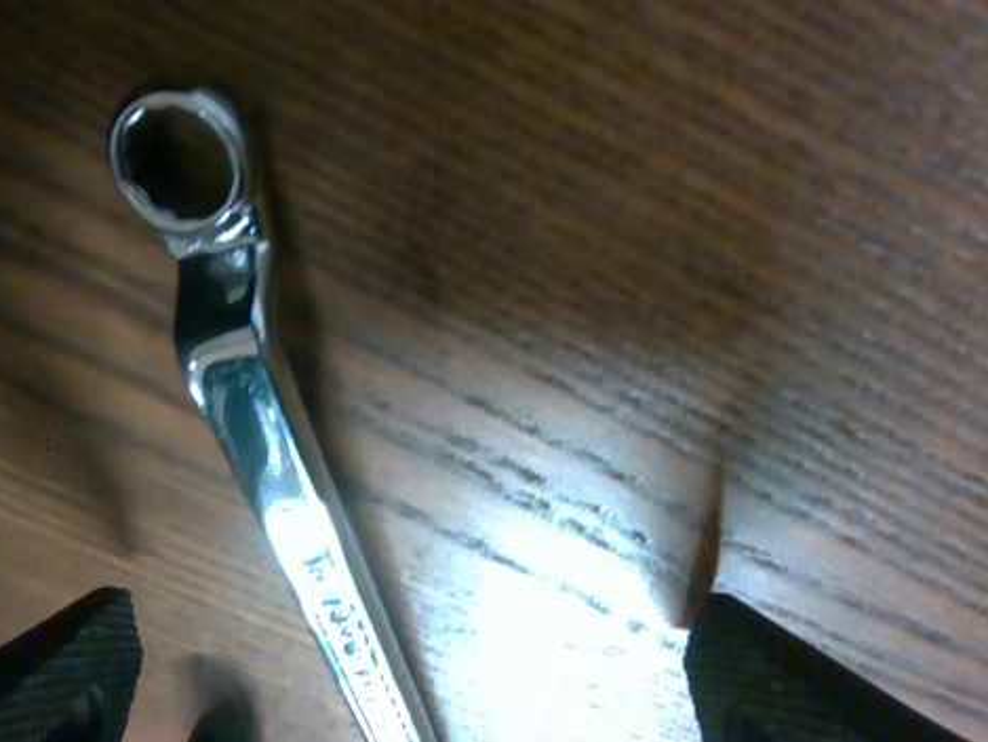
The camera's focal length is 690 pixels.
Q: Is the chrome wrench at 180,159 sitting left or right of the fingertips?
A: Left, that's it.
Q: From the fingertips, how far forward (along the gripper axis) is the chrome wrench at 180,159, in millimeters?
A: Estimated 9 millimeters.
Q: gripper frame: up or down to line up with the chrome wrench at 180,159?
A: It's up in the gripper's frame.
